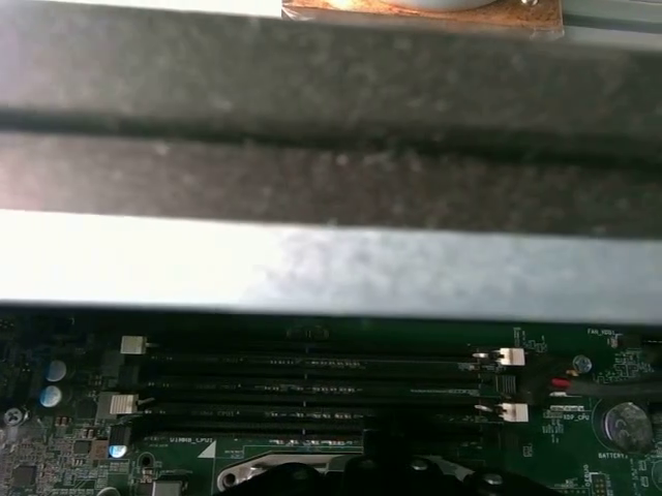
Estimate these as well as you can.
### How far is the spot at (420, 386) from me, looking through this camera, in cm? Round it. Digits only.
17

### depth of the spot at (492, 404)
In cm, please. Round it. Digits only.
16

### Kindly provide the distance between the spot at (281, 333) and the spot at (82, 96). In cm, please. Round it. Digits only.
15

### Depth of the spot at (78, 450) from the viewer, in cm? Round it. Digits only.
15

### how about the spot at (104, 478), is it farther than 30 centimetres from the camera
nope

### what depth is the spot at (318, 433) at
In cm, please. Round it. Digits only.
16

